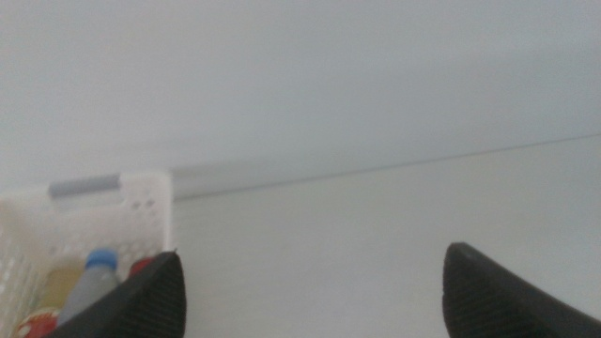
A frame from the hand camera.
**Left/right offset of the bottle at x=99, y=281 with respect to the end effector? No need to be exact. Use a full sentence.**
Measured sideways from the fingers, the position of the bottle at x=99, y=281 is 21 centimeters to the left.

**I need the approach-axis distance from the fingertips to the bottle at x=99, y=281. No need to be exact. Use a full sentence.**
Measured along the approach axis, the fingertips are short of the bottle at x=99, y=281 by 26 centimeters.

